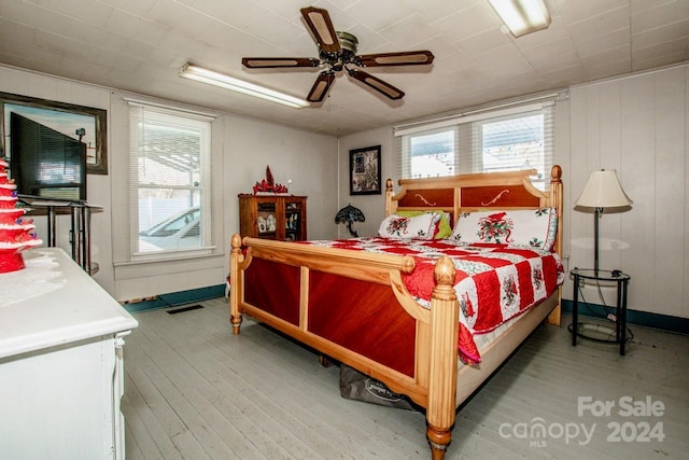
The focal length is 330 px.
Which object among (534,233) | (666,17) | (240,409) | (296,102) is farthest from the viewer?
(296,102)

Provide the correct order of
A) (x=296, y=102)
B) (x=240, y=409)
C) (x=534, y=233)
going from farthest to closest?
(x=296, y=102) → (x=534, y=233) → (x=240, y=409)

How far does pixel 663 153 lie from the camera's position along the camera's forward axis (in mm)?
3000

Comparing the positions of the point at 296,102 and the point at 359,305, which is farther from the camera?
the point at 296,102

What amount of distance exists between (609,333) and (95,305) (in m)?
3.75

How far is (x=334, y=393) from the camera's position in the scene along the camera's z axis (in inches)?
80.7

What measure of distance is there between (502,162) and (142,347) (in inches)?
160

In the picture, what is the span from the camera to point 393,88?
2590 mm

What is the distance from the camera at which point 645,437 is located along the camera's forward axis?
65.6 inches

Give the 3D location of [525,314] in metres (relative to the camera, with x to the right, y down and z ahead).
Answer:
(1.30, 0.60, 2.40)

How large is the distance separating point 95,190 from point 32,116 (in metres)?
0.78

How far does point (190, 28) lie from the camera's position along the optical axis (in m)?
2.35

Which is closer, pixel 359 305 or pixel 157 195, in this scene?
pixel 359 305

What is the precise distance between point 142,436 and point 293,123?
4.09 metres

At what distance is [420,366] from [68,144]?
341 centimetres

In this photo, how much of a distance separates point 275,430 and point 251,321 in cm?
169

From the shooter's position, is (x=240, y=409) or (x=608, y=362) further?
(x=608, y=362)

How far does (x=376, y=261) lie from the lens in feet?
5.81

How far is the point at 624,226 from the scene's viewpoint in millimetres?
3221

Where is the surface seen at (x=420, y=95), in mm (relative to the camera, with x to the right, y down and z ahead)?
(836, -1482, 3684)

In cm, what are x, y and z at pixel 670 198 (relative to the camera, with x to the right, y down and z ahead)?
(291, -28, 299)

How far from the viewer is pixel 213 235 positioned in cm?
430

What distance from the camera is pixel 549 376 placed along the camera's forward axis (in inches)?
88.9
